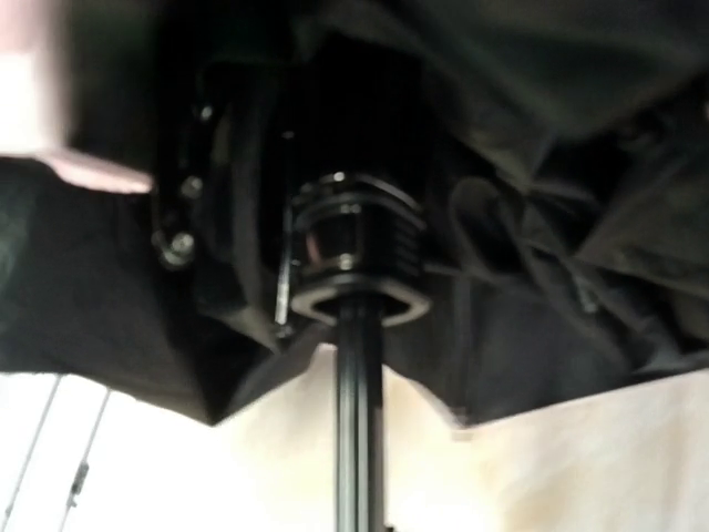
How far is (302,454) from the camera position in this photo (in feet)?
0.892

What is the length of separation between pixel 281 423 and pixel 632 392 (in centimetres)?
19.5

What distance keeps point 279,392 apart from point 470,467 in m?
0.104

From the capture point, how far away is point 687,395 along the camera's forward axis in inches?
11.71

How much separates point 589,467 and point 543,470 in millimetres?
27

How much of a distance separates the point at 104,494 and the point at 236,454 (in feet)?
0.227

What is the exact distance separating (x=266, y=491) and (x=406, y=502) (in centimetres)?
6.8

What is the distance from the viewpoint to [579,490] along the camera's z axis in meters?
0.269

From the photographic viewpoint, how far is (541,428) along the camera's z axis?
0.285 m

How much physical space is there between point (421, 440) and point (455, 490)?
0.030 metres

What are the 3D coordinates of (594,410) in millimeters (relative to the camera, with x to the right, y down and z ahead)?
(135, 79, 291)

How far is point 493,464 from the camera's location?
27.4 centimetres

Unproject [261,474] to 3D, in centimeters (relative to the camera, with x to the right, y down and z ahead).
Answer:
(-4.3, 10.2, 26.6)

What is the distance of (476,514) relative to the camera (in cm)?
26.2

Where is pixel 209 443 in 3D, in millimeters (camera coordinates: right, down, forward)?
(-69, 89, 271)

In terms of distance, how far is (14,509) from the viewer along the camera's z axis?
0.245 metres

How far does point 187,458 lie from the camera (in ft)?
0.875

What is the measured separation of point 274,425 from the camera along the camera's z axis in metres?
0.278
